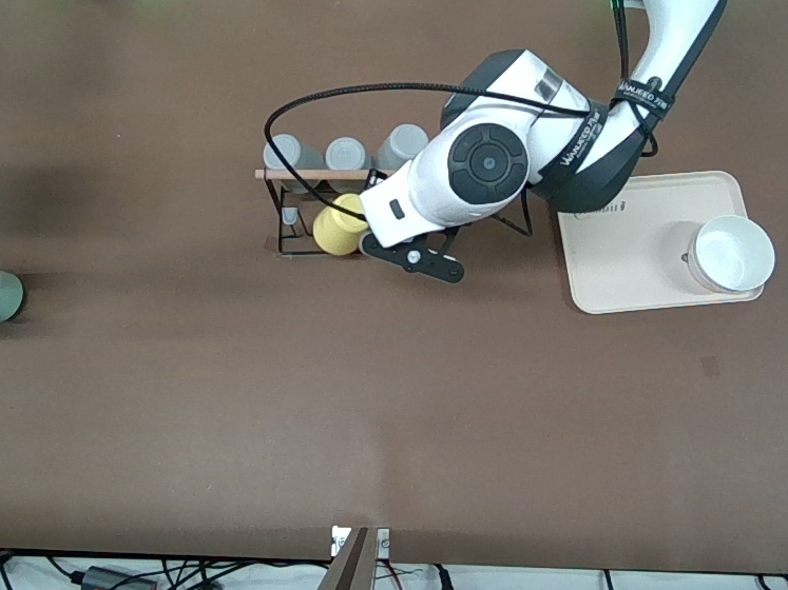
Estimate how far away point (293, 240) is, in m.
1.111
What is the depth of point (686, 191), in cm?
113.5
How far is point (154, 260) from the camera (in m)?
1.103
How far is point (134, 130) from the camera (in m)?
1.181
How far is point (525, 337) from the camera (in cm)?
106.2
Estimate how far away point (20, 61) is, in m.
1.221
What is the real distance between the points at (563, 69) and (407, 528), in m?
0.800
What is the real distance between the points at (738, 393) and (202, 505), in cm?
80.9
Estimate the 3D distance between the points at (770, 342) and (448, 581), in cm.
60.6
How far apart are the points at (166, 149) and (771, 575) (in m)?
1.116
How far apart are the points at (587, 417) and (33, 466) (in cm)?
81.4
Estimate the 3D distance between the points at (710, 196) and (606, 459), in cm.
46.5
